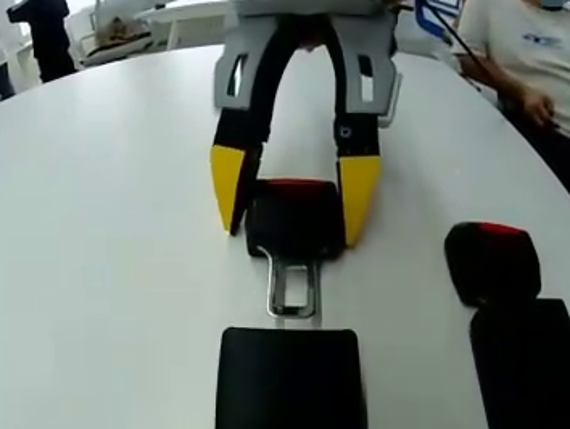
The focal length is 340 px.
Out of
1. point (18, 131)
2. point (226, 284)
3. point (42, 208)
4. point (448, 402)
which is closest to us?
point (448, 402)

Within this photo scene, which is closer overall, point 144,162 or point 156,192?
point 156,192

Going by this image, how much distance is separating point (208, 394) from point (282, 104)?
0.288 metres

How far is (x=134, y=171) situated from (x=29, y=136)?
24.8 cm

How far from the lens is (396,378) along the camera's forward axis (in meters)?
0.130

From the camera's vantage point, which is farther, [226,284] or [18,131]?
[18,131]

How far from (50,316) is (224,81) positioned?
165 mm

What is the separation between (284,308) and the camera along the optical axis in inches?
6.20

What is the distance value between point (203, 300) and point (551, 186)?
32.9 centimetres

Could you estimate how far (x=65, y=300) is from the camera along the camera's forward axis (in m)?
0.159

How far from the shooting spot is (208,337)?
0.145 metres

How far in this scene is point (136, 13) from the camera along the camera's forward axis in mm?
2005

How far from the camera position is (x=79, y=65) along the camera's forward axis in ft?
8.054

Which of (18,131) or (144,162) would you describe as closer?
(144,162)

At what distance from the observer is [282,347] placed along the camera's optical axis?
11.0 cm

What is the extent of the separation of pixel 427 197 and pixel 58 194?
286mm

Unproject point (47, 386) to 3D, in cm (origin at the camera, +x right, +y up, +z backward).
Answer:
(-11.8, -7.6, -12.0)

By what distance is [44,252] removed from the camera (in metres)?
0.189

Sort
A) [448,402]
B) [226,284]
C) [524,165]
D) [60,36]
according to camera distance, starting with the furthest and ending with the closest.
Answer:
[60,36], [524,165], [226,284], [448,402]

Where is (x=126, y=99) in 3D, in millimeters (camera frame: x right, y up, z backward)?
(-198, 157, -387)

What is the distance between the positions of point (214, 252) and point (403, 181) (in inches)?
5.70

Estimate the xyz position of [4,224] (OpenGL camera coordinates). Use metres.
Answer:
(-0.234, 0.007, -0.215)

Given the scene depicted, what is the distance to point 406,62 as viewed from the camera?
1.707 ft
